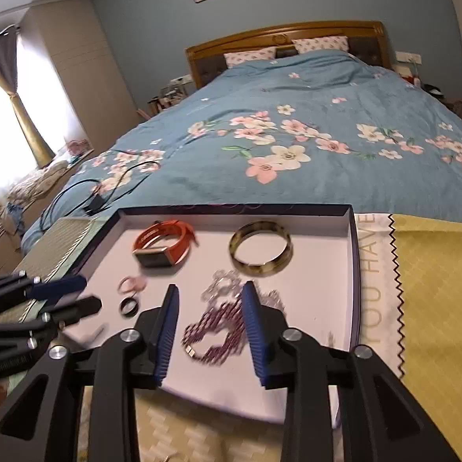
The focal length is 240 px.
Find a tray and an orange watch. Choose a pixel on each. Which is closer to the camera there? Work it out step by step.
Tray: at (318, 286), depth ~ 18.6 cm
Orange watch: at (149, 256), depth ~ 25.0 cm
Comparison: 18.6 < 25.0
Closer: tray
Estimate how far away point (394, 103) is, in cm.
65.1
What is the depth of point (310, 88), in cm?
98.0
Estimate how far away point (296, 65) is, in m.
1.345
